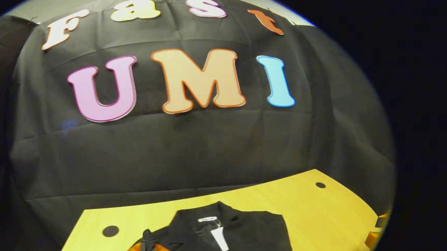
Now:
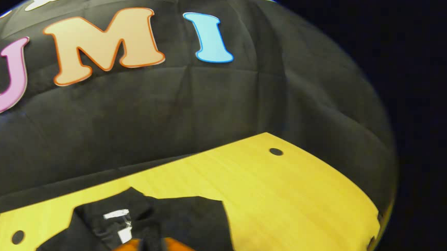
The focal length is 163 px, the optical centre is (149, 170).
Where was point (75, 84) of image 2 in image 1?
[178, 113]
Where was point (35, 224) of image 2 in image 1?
[130, 222]
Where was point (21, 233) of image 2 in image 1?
[114, 227]
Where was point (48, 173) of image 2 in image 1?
[137, 182]
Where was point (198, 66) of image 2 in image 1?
[269, 109]
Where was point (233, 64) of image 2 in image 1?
[294, 108]
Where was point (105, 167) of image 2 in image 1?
[188, 186]
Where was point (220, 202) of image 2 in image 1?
[280, 215]
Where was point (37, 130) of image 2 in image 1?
[139, 145]
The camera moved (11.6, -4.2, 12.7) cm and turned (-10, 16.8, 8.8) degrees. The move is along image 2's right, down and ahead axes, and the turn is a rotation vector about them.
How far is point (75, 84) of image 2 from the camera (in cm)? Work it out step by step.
Match in image 1: (178, 113)
Lens distortion: too large to triangulate
Estimated depth ≈ 36.4 cm
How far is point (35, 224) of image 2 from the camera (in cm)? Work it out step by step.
Match in image 1: (130, 222)
Lens distortion: too large to triangulate
Estimated depth ≈ 31.1 cm
